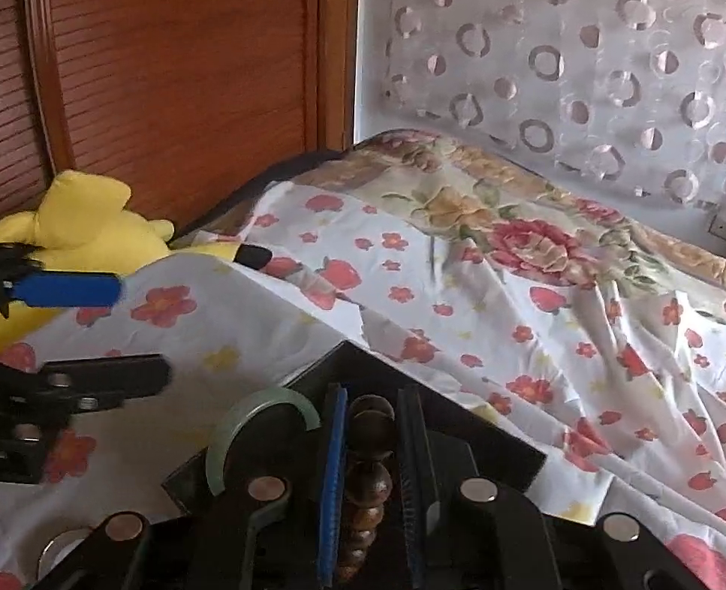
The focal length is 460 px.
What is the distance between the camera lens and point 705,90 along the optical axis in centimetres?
123.6

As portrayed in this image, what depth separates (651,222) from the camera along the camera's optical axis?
5.387 ft

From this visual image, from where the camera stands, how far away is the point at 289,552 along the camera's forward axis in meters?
0.066

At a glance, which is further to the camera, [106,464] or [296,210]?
[296,210]

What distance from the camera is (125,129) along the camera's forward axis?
0.756 meters

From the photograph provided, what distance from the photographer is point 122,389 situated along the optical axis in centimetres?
15.2

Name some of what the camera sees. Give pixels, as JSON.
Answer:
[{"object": "pale green jade bangle", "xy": [263, 426]}]

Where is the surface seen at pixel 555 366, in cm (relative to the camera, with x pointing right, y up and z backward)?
(28.2, -10.6, -63.4)

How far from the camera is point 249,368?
310mm

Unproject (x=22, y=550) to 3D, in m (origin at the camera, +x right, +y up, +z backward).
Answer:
(-0.200, -0.150, -0.184)

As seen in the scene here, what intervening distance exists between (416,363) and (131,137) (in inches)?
26.61

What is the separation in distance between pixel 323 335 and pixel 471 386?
251 millimetres

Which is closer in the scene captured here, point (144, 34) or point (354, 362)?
point (354, 362)

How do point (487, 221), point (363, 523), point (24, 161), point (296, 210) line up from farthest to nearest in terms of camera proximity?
point (487, 221)
point (296, 210)
point (24, 161)
point (363, 523)

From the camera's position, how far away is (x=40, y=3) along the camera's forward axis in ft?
1.597

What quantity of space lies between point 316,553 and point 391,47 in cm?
218.5

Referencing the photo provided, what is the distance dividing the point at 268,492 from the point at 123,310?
0.336m

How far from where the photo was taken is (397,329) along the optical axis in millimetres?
621
